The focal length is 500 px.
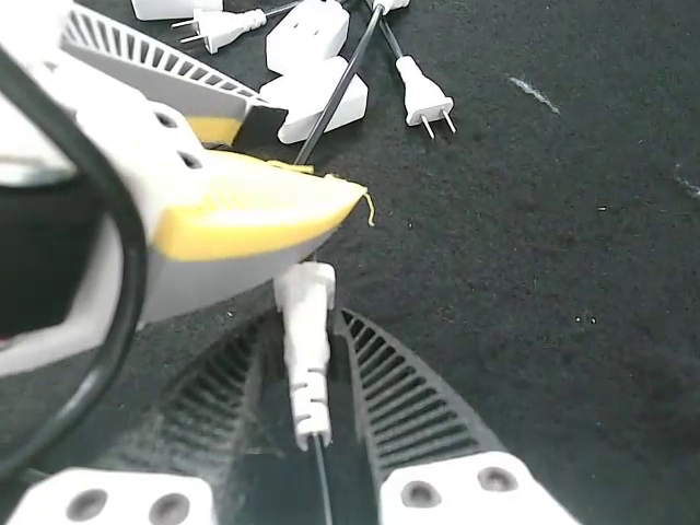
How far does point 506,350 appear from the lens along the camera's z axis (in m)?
0.210

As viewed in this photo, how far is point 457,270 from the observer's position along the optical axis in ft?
0.741

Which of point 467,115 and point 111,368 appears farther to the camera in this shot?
point 467,115

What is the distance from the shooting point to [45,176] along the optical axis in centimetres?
6.2

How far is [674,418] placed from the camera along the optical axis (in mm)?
202

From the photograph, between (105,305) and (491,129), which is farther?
(491,129)

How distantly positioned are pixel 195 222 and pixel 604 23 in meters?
0.336

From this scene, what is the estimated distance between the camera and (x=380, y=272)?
0.223 m

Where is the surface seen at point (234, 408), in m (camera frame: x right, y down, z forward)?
(-0.020, 0.028, 0.091)

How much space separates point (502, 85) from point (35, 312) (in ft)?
0.887

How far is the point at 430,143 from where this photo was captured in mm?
258

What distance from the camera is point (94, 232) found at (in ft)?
0.226

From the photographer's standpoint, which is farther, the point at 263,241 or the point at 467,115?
the point at 467,115

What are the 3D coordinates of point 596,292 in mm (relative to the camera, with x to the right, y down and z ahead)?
(115, 17, 226)

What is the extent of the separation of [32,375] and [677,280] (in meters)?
0.280

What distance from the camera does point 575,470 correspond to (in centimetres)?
19.0

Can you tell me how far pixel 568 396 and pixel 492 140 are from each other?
0.133 meters

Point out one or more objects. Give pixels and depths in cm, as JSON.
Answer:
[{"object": "white plug", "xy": [307, 354], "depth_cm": 11.5}]
